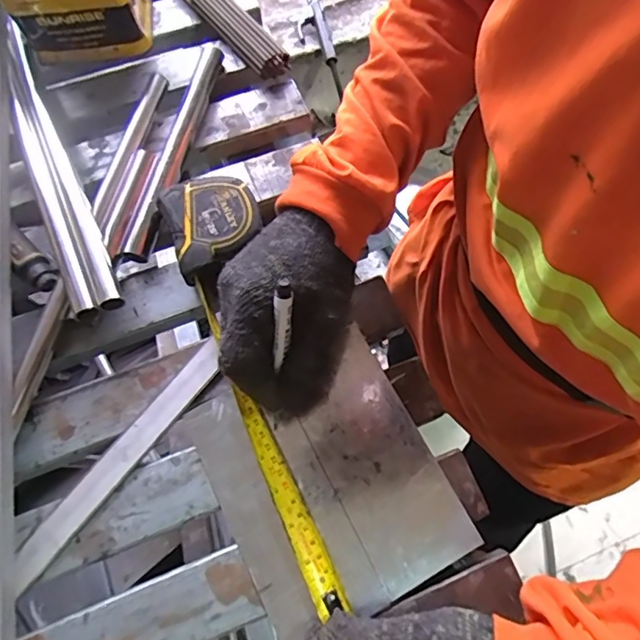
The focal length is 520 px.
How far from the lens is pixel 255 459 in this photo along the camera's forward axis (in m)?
0.40

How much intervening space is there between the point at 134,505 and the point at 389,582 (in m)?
0.19

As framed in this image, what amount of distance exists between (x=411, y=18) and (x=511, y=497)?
0.57 metres

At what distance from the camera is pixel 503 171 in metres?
0.29

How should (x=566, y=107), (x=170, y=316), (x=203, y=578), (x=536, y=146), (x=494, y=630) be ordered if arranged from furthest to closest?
(x=170, y=316) → (x=203, y=578) → (x=494, y=630) → (x=536, y=146) → (x=566, y=107)

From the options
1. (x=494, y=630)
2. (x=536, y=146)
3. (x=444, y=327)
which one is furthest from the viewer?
(x=444, y=327)

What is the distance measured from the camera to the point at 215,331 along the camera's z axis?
16.41 inches

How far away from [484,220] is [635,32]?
0.643 ft

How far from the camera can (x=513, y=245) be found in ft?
1.10

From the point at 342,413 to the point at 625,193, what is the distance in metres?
0.26

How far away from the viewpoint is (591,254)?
261 millimetres

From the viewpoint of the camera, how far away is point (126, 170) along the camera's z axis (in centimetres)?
46.5

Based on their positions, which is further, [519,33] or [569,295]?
[569,295]

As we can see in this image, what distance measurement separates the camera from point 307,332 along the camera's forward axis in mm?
349

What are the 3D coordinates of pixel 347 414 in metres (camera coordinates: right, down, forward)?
(0.022, 0.071, 0.410)

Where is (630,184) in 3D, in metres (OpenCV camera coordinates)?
(0.136, -0.059, 0.218)

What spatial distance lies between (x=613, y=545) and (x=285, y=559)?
1.09m

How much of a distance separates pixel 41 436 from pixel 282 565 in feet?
0.67

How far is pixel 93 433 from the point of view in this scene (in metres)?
0.41

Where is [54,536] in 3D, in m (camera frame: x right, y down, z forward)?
(-0.184, 0.149, 0.387)

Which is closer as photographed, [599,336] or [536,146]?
[536,146]

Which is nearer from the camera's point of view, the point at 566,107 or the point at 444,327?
the point at 566,107

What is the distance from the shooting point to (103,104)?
20.32 inches
